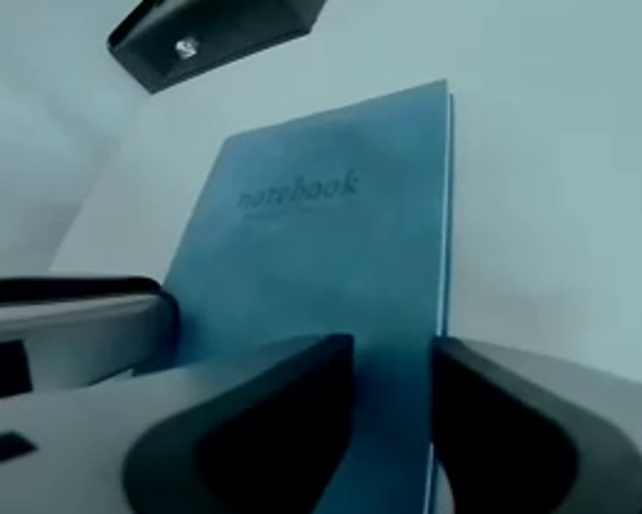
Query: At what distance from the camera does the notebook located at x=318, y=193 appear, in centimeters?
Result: 16.2 centimeters
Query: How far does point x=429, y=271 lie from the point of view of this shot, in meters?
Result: 0.130 meters
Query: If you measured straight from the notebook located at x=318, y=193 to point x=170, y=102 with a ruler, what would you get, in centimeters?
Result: 28.2 centimeters
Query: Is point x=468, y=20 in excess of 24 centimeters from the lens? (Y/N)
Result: N
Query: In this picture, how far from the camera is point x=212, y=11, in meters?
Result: 0.267 meters
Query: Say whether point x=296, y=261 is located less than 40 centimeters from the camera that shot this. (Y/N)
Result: Y
